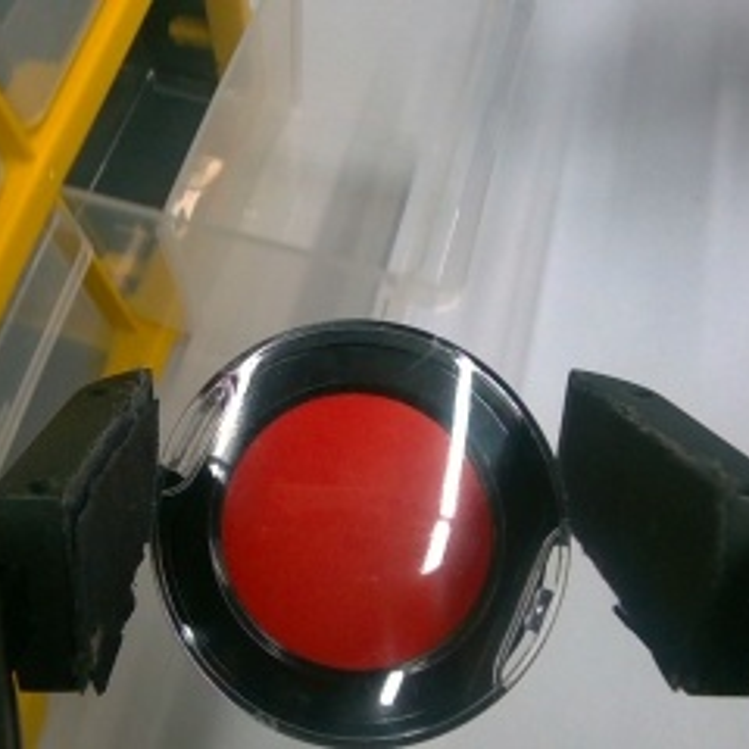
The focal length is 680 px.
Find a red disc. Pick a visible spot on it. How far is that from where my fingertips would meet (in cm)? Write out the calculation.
Where the fingertips would meet: at (357, 419), depth ≈ 11.4 cm
Red disc: at (357, 522), depth ≈ 8.6 cm
Forward = object depth − fingertip depth = 8.6 − 11.4 = -2.8 cm
Right of the fingertips ≈ -0.2 cm
Down from the fingertips ≈ 1.1 cm
Distance = √(forward² + right² + down²) = √((-2.8)² + (-0.2)² + 1.1²) = 3.0 cm
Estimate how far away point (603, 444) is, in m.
0.088
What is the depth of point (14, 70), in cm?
15.5
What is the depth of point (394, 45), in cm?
33.3
